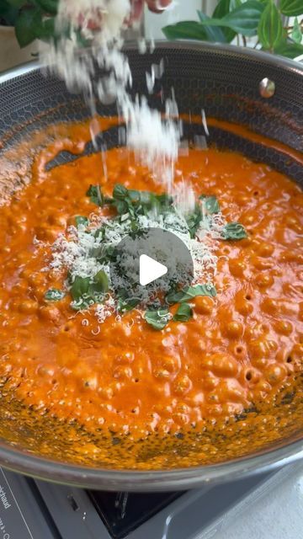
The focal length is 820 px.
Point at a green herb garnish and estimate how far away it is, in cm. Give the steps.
Position in the image: (190, 293)
Opposite edges: (166, 299), (215, 288)
Span in pixels = √((215 − 166)² + (299 − 288)²) = 50 px
True span ≈ 4.5 cm
Distance = focal length × true span / span in pixels = 820 × 4.5 / 50 = 73.8 cm
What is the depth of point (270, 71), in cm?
80.2
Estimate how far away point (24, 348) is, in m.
0.728
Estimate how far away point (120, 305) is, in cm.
73.5
